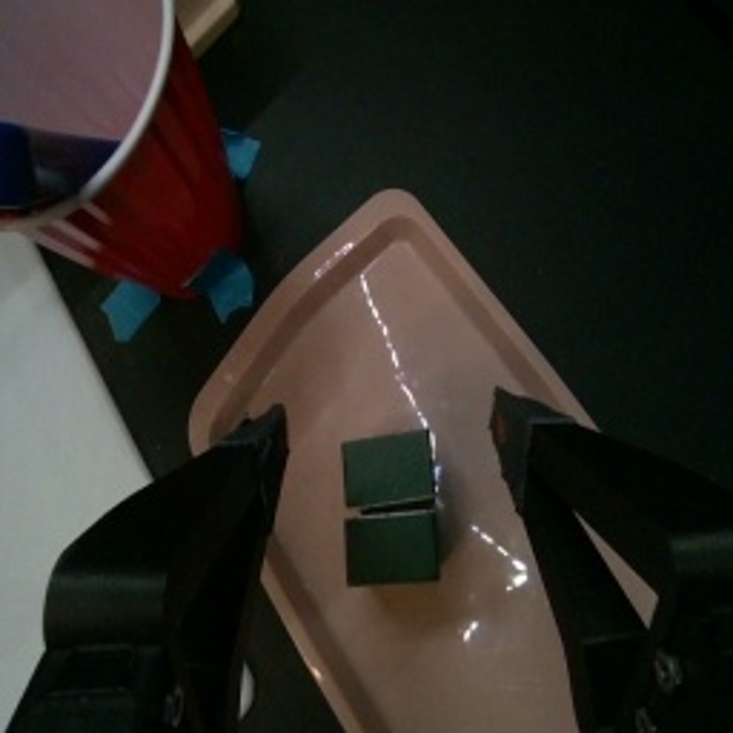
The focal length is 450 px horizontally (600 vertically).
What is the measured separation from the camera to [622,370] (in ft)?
0.717

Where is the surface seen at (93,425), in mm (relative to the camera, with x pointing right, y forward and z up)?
(-148, 240, -25)

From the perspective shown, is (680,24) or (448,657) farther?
(680,24)

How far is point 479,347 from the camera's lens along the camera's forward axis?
0.749 ft

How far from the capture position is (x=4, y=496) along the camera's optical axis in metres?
0.238

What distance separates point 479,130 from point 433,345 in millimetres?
98

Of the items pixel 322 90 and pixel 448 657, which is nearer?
pixel 448 657

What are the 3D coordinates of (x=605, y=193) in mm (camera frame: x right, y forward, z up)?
(126, 237, 68)

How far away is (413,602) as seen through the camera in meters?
0.209

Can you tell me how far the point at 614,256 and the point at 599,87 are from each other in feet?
0.254

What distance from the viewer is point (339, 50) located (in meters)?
0.273

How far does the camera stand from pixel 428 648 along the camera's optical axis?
20.4 centimetres

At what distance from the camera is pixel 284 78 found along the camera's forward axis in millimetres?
273

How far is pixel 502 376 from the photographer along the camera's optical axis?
0.735 ft

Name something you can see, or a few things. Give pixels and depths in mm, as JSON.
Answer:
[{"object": "pink tray", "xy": [433, 373], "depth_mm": 229}]

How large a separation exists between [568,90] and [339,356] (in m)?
0.171

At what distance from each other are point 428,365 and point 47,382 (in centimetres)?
21.0
